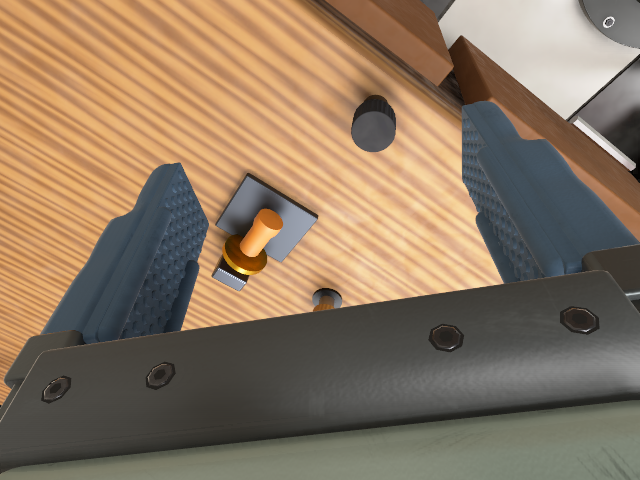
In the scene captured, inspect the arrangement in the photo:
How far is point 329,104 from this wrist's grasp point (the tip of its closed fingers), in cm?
45.0

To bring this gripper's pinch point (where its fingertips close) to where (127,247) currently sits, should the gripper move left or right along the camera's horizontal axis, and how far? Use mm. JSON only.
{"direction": "left", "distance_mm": 52}

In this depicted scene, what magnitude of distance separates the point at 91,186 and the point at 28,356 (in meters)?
0.709

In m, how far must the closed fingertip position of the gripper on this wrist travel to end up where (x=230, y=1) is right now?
0.456

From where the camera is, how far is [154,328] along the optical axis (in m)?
0.114

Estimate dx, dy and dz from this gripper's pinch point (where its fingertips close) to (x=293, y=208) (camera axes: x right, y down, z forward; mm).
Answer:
(-42, -24, 519)

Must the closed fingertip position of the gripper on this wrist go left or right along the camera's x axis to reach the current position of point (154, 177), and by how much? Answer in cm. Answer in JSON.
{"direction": "left", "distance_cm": 5.6}

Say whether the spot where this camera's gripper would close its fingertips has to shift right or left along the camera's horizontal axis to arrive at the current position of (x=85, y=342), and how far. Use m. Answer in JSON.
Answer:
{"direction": "left", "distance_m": 0.051}

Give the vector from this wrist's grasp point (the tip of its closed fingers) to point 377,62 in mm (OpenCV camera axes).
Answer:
(70, -197, 386)

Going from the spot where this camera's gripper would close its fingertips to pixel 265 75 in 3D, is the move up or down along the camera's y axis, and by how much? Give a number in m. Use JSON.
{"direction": "up", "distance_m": 0.189}

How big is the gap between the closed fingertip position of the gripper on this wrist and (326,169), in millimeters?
489

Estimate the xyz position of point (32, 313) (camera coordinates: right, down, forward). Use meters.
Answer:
(-0.636, 0.163, 0.954)

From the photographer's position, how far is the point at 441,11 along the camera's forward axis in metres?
1.166

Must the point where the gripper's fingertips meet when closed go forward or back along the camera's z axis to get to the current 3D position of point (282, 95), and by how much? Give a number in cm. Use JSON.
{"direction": "forward", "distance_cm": 42.3}

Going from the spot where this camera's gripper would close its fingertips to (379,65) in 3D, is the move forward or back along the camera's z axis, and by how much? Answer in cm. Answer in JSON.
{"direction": "forward", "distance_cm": 38.7}

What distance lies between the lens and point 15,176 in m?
0.720

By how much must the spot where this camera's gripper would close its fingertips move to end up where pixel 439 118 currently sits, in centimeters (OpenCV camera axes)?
(15.6, -13.5, 41.5)

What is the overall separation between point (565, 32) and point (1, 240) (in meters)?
1.423

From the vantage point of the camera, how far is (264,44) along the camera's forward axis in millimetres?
537

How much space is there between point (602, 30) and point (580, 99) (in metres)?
0.198
